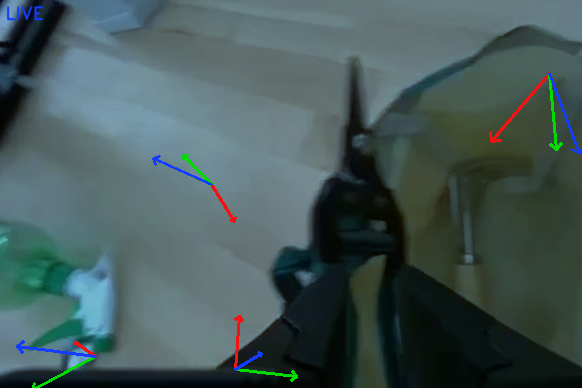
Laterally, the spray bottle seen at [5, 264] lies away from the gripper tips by 32.1 cm to the left.
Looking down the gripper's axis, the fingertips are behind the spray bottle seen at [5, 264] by 24.9 cm.
